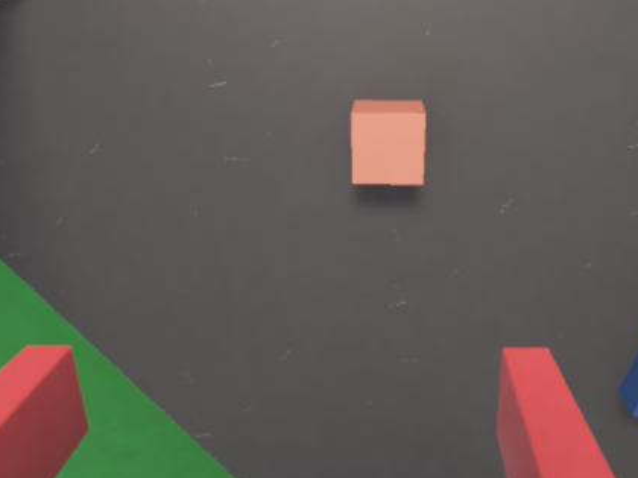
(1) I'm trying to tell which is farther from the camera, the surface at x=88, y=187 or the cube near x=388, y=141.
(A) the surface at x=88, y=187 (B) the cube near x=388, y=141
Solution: A
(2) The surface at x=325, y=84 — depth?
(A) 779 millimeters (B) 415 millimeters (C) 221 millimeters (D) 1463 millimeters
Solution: B
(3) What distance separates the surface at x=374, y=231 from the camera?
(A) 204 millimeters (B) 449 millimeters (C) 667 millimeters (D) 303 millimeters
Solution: B
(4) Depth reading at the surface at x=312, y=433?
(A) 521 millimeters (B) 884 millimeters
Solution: A
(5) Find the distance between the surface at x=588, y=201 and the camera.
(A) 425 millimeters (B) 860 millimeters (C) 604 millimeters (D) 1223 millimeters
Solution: A
